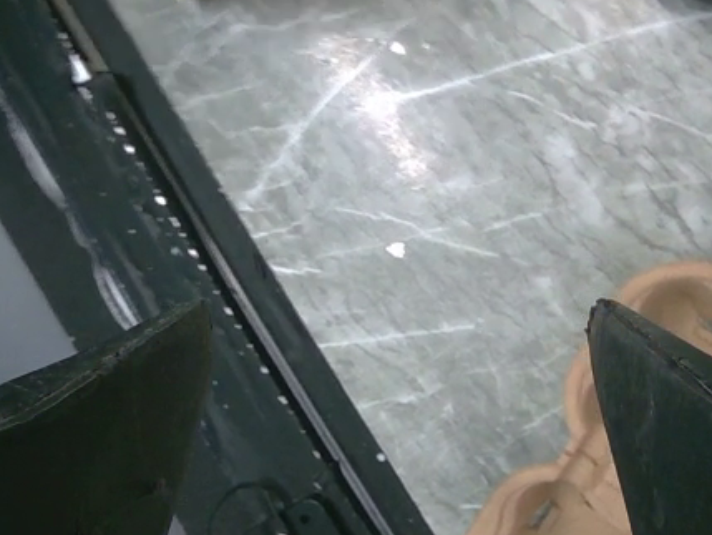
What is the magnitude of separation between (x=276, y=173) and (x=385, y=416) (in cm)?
15.1

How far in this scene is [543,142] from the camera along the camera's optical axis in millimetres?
316

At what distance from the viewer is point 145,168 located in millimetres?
414

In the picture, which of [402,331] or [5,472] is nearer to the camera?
[5,472]

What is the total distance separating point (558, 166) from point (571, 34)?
0.212 feet

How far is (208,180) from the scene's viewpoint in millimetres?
401

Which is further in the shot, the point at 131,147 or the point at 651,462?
the point at 131,147

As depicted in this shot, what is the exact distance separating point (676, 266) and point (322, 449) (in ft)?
0.757

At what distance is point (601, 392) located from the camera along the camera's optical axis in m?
0.142

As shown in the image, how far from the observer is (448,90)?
331 mm

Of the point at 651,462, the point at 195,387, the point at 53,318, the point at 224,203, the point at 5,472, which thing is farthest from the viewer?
the point at 53,318

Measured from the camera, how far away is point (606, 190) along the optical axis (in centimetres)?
30.7

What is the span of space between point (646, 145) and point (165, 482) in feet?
0.856

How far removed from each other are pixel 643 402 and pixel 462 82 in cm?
24.6

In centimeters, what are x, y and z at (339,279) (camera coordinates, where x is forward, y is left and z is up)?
(37.2, 0.9, -0.7)

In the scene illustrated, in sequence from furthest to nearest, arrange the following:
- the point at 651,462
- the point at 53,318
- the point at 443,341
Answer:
the point at 53,318 → the point at 443,341 → the point at 651,462

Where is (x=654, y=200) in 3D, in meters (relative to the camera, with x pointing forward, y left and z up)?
(0.298, -0.143, 0.032)

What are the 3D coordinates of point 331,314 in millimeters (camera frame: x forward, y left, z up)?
(377, 13, -27)

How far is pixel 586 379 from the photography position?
28.3 cm

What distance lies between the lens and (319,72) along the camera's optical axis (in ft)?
1.178

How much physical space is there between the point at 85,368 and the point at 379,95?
0.269m

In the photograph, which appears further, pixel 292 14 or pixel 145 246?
pixel 145 246

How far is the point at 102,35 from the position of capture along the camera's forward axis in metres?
0.421
